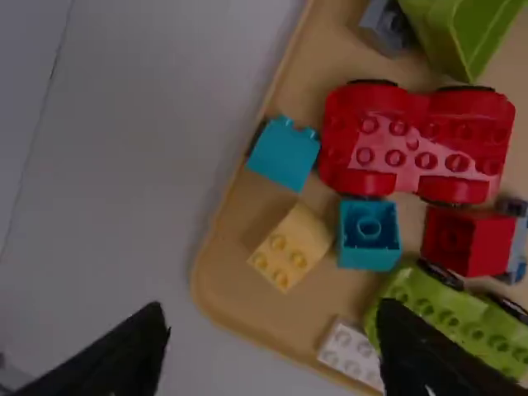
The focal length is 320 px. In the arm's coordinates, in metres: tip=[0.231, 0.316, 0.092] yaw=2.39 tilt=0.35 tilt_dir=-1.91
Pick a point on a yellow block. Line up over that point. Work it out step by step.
Yellow block: pixel (290, 248)
Where the gripper would land: (296, 235)
Offset right in the image ≈ -0.003 m
Offset up in the image ≈ -0.008 m
Image right, in the arm's axes = (cos(yaw), sin(yaw)) = (cos(2.39), sin(2.39)) = (-0.731, 0.683)
Image up, in the arm's axes = (-sin(yaw), cos(yaw)) = (-0.683, -0.731)
Move = offset right * image right + offset up * image up = -0.003 * (-0.731, 0.683) + (-0.008) * (-0.683, -0.731) = (0.008, 0.004) m
Goal = tip + move = (0.231, 0.316) + (0.008, 0.004) = (0.239, 0.320) m
Length of the move = sqrt(0.008^2 + 0.004^2) = 0.009 m
Lined up to begin with (within 0.02 m)? 0.009 < 0.02, so yes
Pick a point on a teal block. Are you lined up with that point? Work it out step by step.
Teal block: pixel (369, 235)
Where the gripper would land: (296, 235)
Offset right in the image ≈ 0.041 m
Offset up in the image ≈ 0.001 m
Image right, in the arm's axes = (cos(yaw), sin(yaw)) = (cos(2.39), sin(2.39)) = (-0.731, 0.683)
Image up, in the arm's axes = (-sin(yaw), cos(yaw)) = (-0.683, -0.731)
Move = offset right * image right + offset up * image up = 0.041 * (-0.731, 0.683) + 0.001 * (-0.683, -0.731) = (-0.031, 0.027) m
Goal = tip + move = (0.231, 0.316) + (-0.031, 0.027) = (0.200, 0.343) m
Length of the move = sqrt((-0.031)^2 + 0.027^2) = 0.041 m
Lined up (within 0.02 m)? 0.041 >= 0.02, so no
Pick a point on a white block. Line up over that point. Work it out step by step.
White block: pixel (351, 355)
Where the gripper would land: (296, 235)
Offset right in the image ≈ 0.036 m
Offset up in the image ≈ -0.087 m
Image right, in the arm's axes = (cos(yaw), sin(yaw)) = (cos(2.39), sin(2.39)) = (-0.731, 0.683)
Image up, in the arm's axes = (-sin(yaw), cos(yaw)) = (-0.683, -0.731)
Move = offset right * image right + offset up * image up = 0.036 * (-0.731, 0.683) + (-0.087) * (-0.683, -0.731) = (0.033, 0.088) m
Goal = tip + move = (0.231, 0.316) + (0.033, 0.088) = (0.264, 0.404) m
Length of the move = sqrt(0.033^2 + 0.088^2) = 0.094 m
Lined up to begin with (within 0.02 m)? 0.094 >= 0.02, so no
